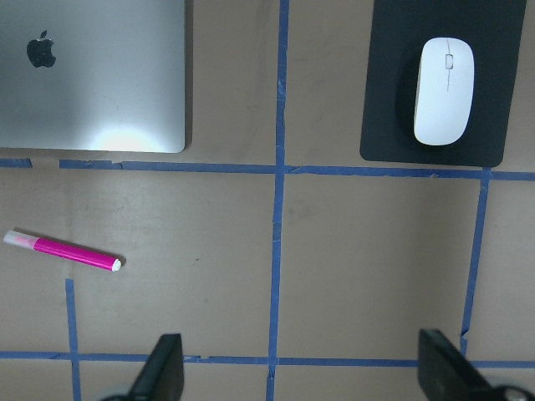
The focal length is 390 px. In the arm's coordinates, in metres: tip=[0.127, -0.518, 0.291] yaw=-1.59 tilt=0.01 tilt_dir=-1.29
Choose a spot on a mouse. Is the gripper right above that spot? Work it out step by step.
Mouse: pixel (445, 89)
Spot straight below the gripper: (278, 222)
Offset right in the image ≈ 0.176 m
Offset up in the image ≈ 0.143 m
Image right, in the arm's axes = (cos(yaw), sin(yaw)) = (cos(-1.59), sin(-1.59)) = (-0.019, -1.000)
Image up, in the arm's axes = (-sin(yaw), cos(yaw)) = (1.000, -0.019)
Move = offset right × image right + offset up × image up = 0.176 × (-0.019, -1.000) + 0.143 × (1.000, -0.019) = (0.140, -0.179) m
Target = tip + move = (0.127, -0.518) + (0.140, -0.179) = (0.267, -0.697) m
Distance to move = √(0.140² + (-0.179)²) = 0.227 m
Lined up (within 0.02 m)? 0.227 ≥ 0.02, so no
